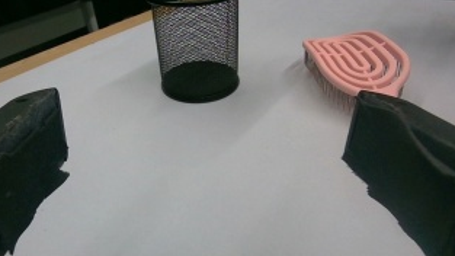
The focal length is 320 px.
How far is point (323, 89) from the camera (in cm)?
31.3
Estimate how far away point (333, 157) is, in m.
0.234
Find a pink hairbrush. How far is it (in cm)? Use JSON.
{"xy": [359, 63], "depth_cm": 28.1}
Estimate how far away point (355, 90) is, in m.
0.255
